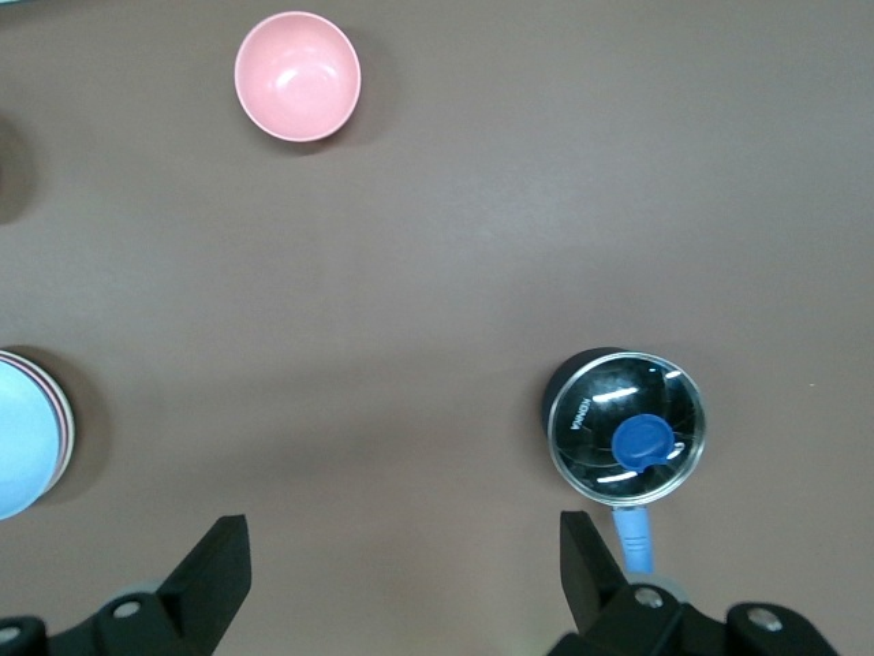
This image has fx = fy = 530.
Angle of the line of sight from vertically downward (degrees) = 7
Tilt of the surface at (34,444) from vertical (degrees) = 84
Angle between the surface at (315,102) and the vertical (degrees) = 88
